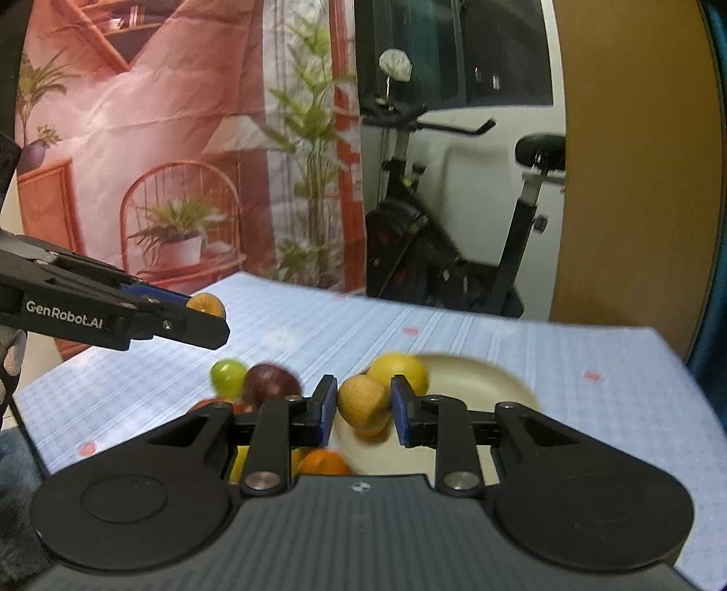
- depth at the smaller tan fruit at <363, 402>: 14.0 centimeters.
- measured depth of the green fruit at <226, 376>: 34.1 centimeters.
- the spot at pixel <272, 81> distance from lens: 96.1 centimeters.
